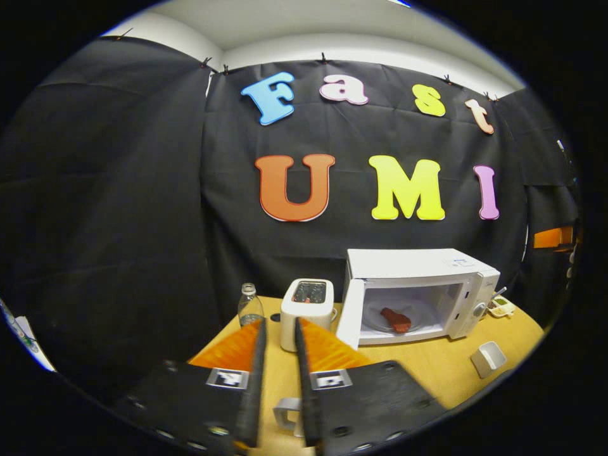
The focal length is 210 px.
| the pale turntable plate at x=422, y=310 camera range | 504 millimetres |
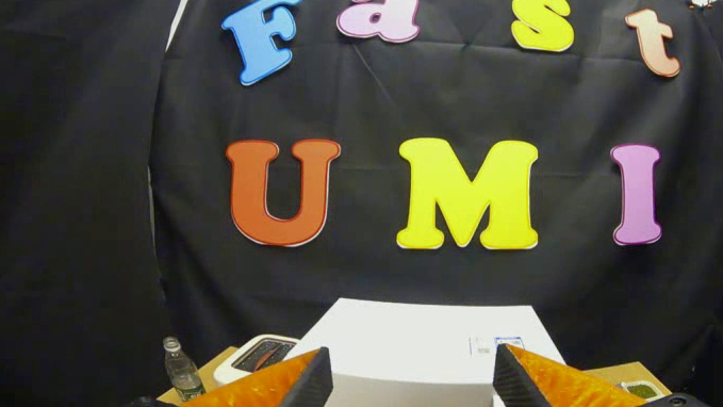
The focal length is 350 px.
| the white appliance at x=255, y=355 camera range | 549 millimetres |
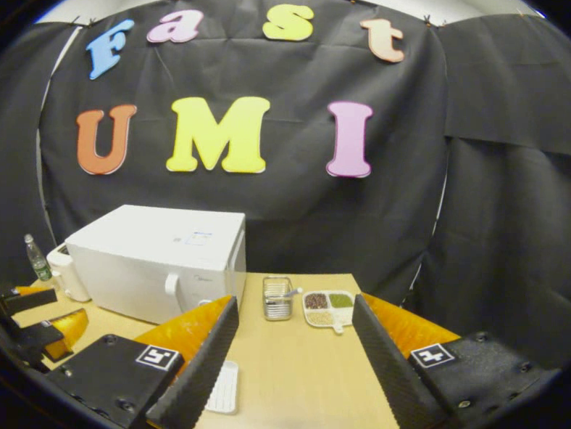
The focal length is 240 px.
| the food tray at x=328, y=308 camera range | 590 millimetres |
